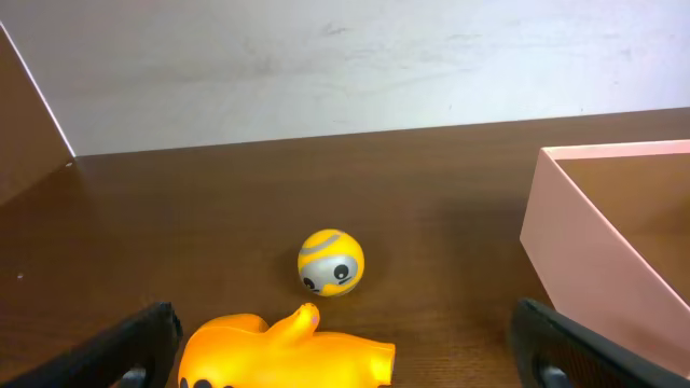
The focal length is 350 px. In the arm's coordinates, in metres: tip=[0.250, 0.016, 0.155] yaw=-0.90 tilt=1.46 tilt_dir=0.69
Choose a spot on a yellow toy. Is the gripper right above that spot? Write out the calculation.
Yellow toy: pixel (240, 356)
Where the gripper would land: below the image
Error right in the image ≈ -0.075 m
Error up in the image ≈ 0.065 m
Image right, in the arm's axes = (cos(yaw), sin(yaw)) = (cos(-0.90), sin(-0.90)) = (0.622, -0.783)
Image up, in the arm's axes = (-sin(yaw), cos(yaw)) = (0.783, 0.622)
Move = error right × image right + error up × image up = -0.075 × (0.622, -0.783) + 0.065 × (0.783, 0.622) = (0.004, 0.099) m
Goal = tip + move = (0.250, 0.016) + (0.004, 0.099) = (0.254, 0.115) m
Distance to move = √(0.004² + 0.099²) = 0.099 m
Lined up (within 0.02 m)? 0.099 ≥ 0.02, so no
